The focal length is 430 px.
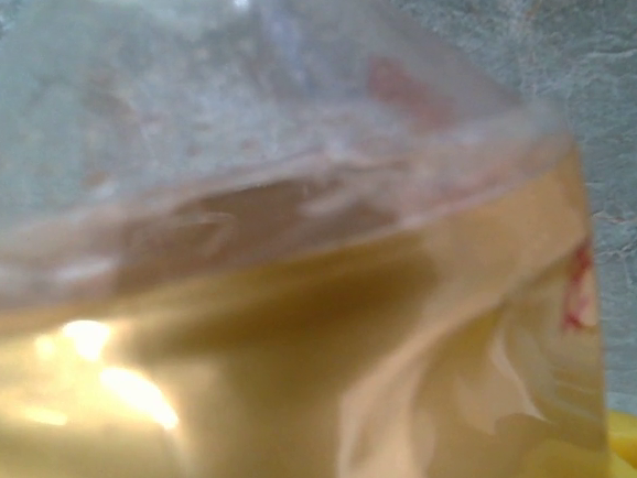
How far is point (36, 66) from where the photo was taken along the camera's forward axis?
0.08 m

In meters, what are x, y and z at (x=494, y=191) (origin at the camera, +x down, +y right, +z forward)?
(-0.010, 0.035, 0.084)

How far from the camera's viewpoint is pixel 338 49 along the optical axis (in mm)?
79

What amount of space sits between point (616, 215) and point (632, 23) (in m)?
0.03

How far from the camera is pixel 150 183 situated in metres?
0.08

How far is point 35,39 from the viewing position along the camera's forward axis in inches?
3.04

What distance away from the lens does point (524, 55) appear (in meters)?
0.07

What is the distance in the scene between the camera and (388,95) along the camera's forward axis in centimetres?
8.3

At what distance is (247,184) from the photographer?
0.08 metres

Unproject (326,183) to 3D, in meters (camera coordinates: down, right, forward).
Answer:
(-0.011, 0.002, 0.085)

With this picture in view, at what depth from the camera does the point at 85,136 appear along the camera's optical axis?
0.270ft

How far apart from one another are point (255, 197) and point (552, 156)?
5.7 cm

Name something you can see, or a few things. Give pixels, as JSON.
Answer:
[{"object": "amber bottle", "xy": [310, 348]}]

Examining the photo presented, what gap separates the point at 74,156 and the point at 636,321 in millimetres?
115

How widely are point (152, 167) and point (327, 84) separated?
3.7 centimetres
